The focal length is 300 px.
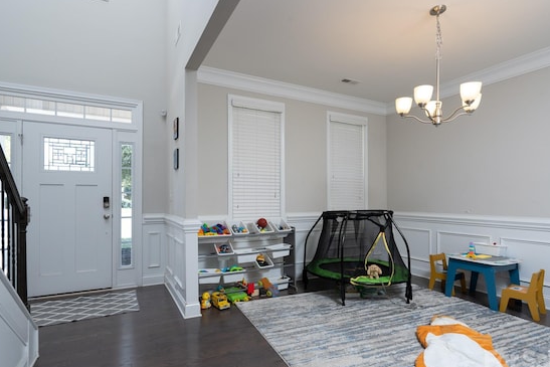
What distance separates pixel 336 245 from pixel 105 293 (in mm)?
2889

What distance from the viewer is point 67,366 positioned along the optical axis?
6.63 feet

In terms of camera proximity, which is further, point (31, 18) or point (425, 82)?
point (425, 82)

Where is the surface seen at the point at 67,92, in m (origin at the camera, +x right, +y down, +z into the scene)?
(-2.46, -1.08, 3.57)

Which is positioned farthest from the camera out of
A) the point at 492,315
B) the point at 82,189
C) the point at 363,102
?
the point at 363,102

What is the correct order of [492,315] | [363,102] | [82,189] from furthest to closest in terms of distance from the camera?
[363,102]
[82,189]
[492,315]

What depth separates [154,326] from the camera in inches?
106

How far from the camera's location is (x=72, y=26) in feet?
12.0

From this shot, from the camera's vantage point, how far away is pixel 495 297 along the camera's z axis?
122 inches

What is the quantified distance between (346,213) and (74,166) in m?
3.31

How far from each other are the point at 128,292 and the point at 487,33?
4742 mm

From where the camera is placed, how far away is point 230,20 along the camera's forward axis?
8.94 ft

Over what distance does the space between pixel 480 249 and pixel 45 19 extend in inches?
226

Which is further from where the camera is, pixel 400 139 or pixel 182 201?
pixel 400 139

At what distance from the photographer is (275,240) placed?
4100 mm

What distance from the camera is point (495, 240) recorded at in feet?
12.1

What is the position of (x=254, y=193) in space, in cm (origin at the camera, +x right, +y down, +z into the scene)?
(-28, 14, 406)

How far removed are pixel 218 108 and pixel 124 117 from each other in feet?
4.12

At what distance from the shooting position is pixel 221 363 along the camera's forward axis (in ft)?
6.83

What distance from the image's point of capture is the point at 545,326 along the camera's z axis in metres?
2.76

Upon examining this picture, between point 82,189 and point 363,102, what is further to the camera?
point 363,102

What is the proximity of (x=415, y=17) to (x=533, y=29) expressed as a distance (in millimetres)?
1195

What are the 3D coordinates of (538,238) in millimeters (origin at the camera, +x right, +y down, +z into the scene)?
(2828, 599, 3329)
